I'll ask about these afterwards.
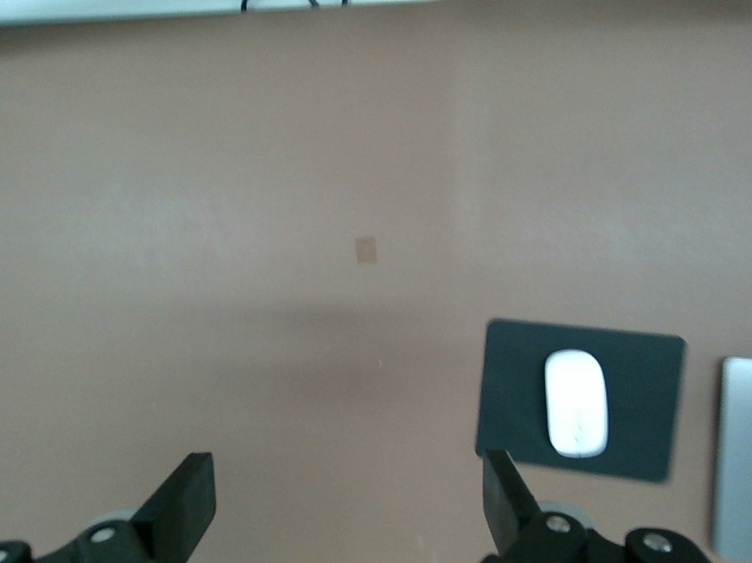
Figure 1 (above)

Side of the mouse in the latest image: right.
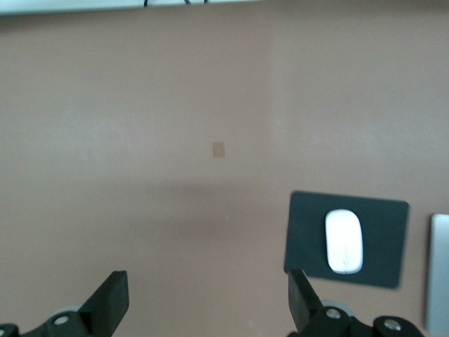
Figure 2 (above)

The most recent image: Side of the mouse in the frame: right.
